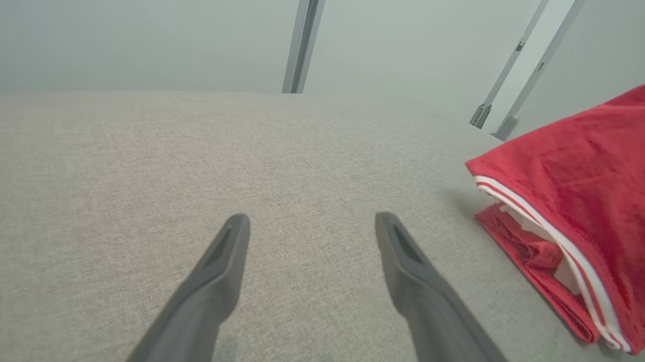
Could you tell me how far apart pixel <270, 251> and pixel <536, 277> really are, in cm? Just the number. 20.6
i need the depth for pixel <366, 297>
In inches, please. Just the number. 7.1
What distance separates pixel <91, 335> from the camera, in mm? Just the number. 125
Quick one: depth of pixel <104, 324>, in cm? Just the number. 13.0
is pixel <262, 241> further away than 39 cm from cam nope
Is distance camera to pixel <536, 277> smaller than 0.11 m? nope
